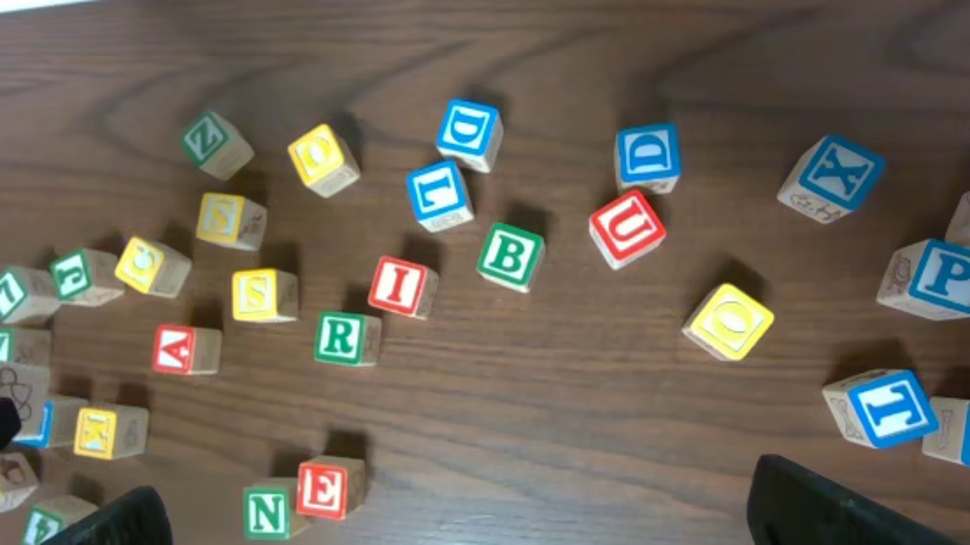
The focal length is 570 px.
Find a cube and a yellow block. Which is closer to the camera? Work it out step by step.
Cube: pixel (730, 323), depth ≈ 28.8 cm
Yellow block: pixel (316, 149), depth ≈ 35.1 cm
Comparison: 28.8 < 35.1
Answer: cube
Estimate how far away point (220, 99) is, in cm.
40.6
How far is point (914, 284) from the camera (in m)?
0.27
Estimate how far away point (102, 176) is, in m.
0.42
